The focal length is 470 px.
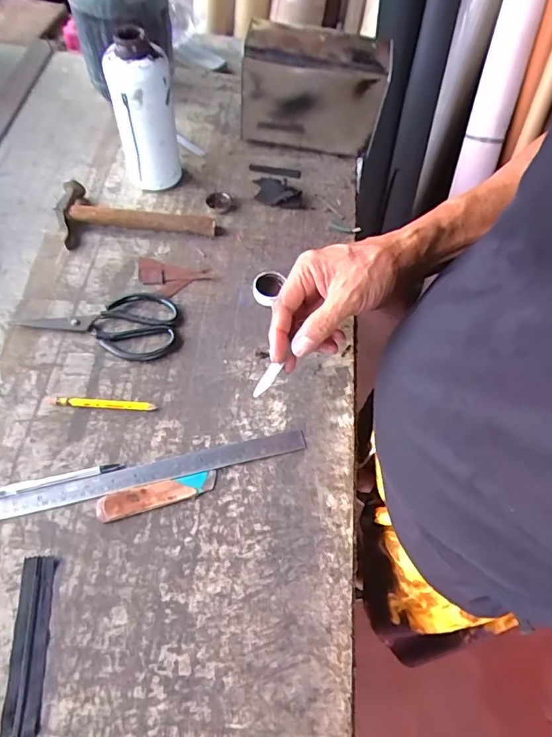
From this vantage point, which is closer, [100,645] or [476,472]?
[476,472]

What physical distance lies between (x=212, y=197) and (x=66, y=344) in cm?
33.4

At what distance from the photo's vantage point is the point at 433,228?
1.231 ft

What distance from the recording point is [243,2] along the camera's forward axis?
1405mm

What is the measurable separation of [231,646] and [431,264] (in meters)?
0.406

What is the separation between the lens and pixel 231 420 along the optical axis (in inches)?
22.96

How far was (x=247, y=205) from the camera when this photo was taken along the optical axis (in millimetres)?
769

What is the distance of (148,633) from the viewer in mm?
464

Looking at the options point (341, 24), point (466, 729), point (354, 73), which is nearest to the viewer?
point (354, 73)

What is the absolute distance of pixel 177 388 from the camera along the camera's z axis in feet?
1.961

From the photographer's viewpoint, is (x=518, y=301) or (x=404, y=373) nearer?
(x=518, y=301)

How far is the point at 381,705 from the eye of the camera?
44.74 inches

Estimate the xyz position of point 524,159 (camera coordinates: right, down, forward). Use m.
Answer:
(0.209, -0.176, 0.394)

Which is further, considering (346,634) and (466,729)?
(466,729)

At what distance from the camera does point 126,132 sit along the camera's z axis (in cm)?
68.9

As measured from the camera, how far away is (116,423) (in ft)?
1.866

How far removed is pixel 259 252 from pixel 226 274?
0.235 feet

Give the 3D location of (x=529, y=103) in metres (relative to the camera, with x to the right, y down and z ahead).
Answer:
(0.684, -0.717, 1.265)

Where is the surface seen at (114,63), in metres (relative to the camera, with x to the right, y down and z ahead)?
(-0.207, -0.391, 0.601)

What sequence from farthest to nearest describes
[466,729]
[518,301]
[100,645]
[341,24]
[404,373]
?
[341,24], [466,729], [100,645], [404,373], [518,301]

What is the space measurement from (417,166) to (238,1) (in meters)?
0.735

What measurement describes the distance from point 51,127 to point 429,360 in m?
0.818

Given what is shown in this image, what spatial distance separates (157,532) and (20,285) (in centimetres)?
40.2
